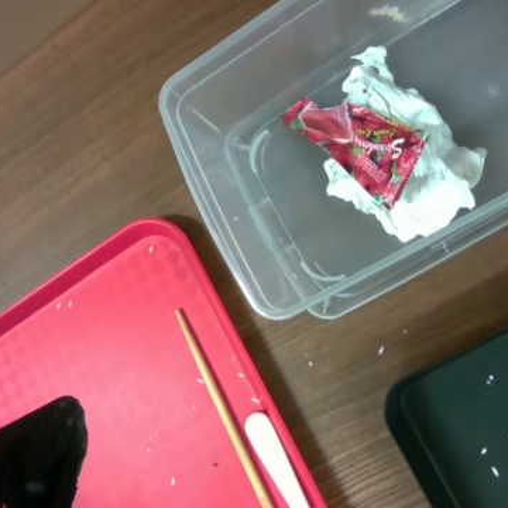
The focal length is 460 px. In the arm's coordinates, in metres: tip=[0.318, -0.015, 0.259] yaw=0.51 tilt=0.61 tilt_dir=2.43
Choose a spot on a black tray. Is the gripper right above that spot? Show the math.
Black tray: at (453, 415)
Spot straight below the gripper: (386, 347)
Gap right in the image ≈ 0.048 m
Gap up in the image ≈ -0.047 m
Image right, in the arm's axes = (cos(yaw), sin(yaw)) = (cos(0.51), sin(0.51)) = (0.873, 0.488)
Image up, in the arm's axes = (-sin(yaw), cos(yaw)) = (-0.488, 0.873)
Move = gap right × image right + gap up × image up = 0.048 × (0.873, 0.488) + (-0.047) × (-0.488, 0.873) = (0.065, -0.018) m
Target = tip + move = (0.318, -0.015) + (0.065, -0.018) = (0.383, -0.033) m
Length of the move = √(0.065² + (-0.018)²) = 0.067 m
Lined up (within 0.02 m)? 0.067 ≥ 0.02, so no
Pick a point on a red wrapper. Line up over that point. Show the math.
Red wrapper: at (371, 143)
Spot straight below the gripper: (386, 347)
Gap right in the image ≈ -0.005 m
Gap up in the image ≈ 0.147 m
Image right, in the arm's axes = (cos(yaw), sin(yaw)) = (cos(0.51), sin(0.51)) = (0.873, 0.488)
Image up, in the arm's axes = (-sin(yaw), cos(yaw)) = (-0.488, 0.873)
Move = gap right × image right + gap up × image up = -0.005 × (0.873, 0.488) + 0.147 × (-0.488, 0.873) = (-0.076, 0.126) m
Target = tip + move = (0.318, -0.015) + (-0.076, 0.126) = (0.242, 0.111) m
Length of the move = √((-0.076)² + 0.126²) = 0.147 m
Lined up already (within 0.02 m)? 0.147 ≥ 0.02, so no
